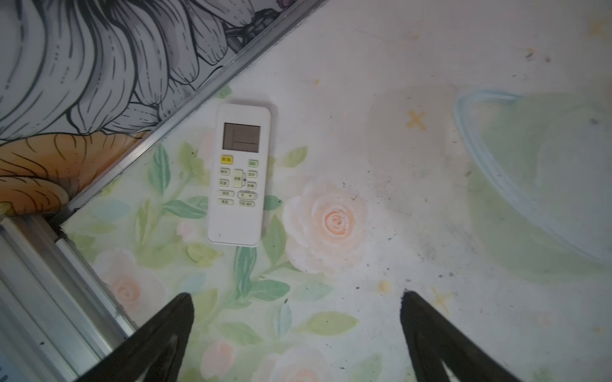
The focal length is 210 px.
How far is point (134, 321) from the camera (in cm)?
23.1
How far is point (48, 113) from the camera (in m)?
0.168
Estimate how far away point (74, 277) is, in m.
0.235
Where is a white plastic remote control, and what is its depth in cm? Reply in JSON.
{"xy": [243, 122], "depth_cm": 21.3}
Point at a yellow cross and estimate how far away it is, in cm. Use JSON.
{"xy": [415, 117], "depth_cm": 23.0}
